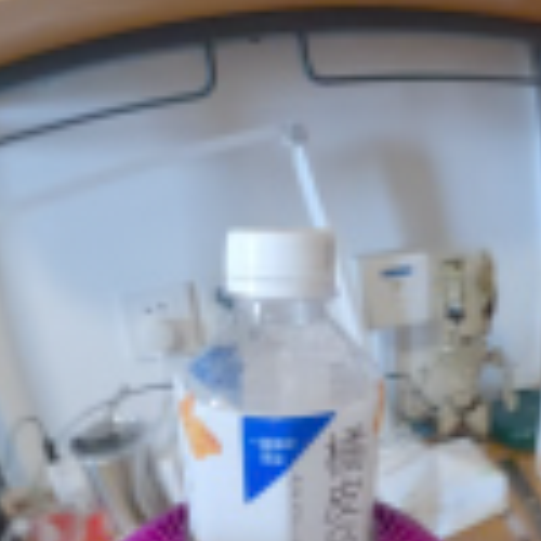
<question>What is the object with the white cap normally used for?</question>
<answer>Holding a drink</answer>
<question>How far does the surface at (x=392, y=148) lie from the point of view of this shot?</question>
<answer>About 542 mm</answer>
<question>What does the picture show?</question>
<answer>A clear plastic bottle with a white cap and a blue-and-white label stands in front of a cluttered surface by a pale wall.</answer>
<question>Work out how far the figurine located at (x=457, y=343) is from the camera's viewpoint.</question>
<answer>About 440 mm</answer>
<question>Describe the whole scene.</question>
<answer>A capped plastic bottle is in the foreground, with something bright purple around its lower part. Behind it are a pale robot-like figure, a white box, a metallic container and a wall socket against a light wall. The background is blurry, and a dark curved edge runs across the top.</answer>
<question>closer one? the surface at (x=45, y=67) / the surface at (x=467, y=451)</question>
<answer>The surface at (x=45, y=67)</answer>
